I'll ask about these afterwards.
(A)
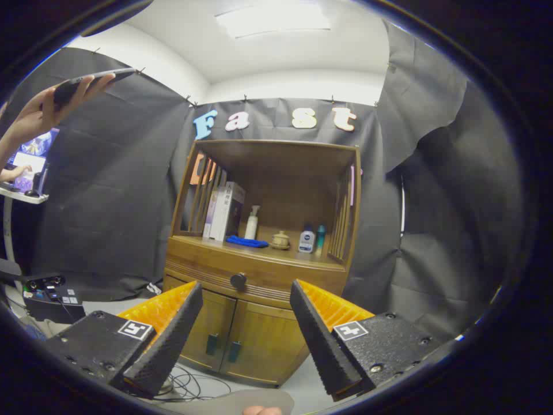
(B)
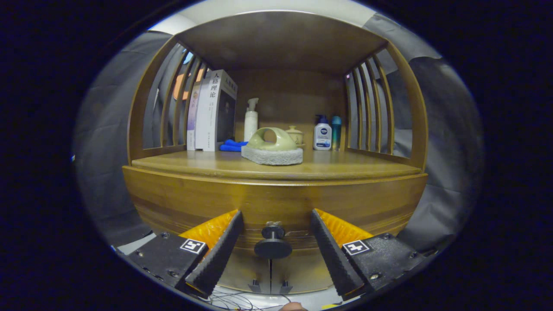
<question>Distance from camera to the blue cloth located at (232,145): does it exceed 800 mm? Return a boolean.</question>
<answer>false</answer>
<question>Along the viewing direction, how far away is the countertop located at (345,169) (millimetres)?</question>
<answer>That's 169 mm.</answer>
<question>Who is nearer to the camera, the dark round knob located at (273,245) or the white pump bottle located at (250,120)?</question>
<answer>Should be the dark round knob.</answer>
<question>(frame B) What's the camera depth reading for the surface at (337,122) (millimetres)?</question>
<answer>Close to 451 mm.</answer>
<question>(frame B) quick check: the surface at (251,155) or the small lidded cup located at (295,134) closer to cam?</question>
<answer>Closer: the surface at (251,155)</answer>
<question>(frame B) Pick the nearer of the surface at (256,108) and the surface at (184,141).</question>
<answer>The surface at (184,141) is closest.</answer>
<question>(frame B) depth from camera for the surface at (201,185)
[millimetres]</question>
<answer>132 mm from the camera.</answer>
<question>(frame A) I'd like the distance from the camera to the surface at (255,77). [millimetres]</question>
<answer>1870 mm, roughly.</answer>
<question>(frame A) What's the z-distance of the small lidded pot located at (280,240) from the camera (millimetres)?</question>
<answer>746 mm or so.</answer>
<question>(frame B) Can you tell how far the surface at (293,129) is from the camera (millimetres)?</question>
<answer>It's 430 mm away.</answer>
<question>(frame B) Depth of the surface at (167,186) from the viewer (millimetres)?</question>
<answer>130 mm, roughly.</answer>
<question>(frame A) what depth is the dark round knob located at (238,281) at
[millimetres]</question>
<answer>432 mm from the camera.</answer>
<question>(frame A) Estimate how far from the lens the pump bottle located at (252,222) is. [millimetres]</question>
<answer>Close to 809 mm.</answer>
